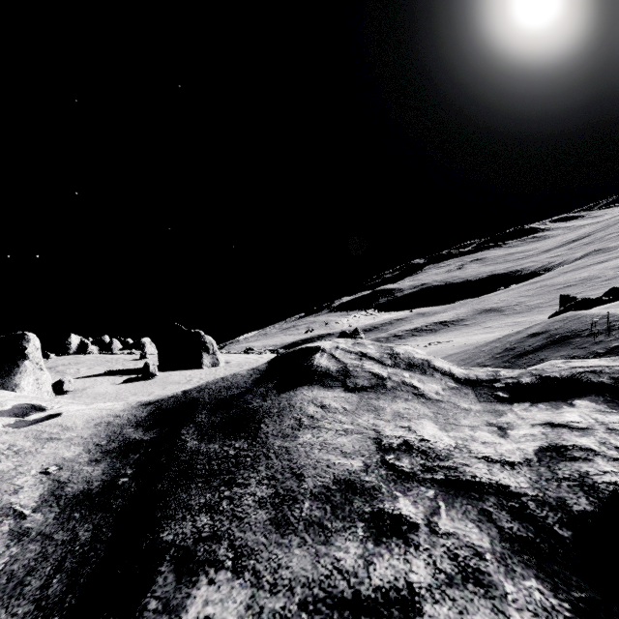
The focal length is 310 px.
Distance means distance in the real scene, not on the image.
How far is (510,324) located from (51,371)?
5274 centimetres

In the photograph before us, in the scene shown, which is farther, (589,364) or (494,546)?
(589,364)

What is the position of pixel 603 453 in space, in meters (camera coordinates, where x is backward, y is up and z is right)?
(-3.12, -1.45, 2.96)

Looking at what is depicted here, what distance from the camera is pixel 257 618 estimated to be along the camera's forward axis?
2.24m

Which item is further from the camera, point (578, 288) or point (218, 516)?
point (578, 288)

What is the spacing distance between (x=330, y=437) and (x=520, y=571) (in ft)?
6.93

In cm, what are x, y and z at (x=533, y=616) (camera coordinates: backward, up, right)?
(-207, -205, 150)

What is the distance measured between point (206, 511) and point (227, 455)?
830 mm

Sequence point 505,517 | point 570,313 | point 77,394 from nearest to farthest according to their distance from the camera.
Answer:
point 505,517 → point 570,313 → point 77,394

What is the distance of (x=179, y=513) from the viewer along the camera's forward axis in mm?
3344

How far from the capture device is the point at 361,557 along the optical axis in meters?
2.53

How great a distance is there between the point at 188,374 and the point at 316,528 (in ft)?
44.9

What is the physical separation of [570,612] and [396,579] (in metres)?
1.14

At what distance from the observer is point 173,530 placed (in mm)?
3123

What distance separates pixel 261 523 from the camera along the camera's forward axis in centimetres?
292

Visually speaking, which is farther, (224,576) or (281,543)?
(281,543)

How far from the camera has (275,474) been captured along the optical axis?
3455 millimetres

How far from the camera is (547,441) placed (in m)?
3.47

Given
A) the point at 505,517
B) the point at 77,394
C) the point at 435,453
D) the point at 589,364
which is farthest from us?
the point at 77,394

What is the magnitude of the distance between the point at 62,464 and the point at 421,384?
604 centimetres

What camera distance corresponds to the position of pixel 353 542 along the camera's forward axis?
105 inches

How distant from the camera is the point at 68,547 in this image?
11.4 feet

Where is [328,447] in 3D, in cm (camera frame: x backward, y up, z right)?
(-376, -168, 23)
